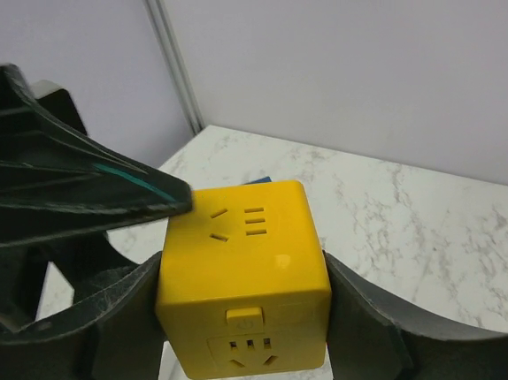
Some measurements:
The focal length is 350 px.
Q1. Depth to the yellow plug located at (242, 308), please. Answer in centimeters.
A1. 11.3 cm

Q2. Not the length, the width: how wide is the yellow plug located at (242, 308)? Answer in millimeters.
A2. 56 mm

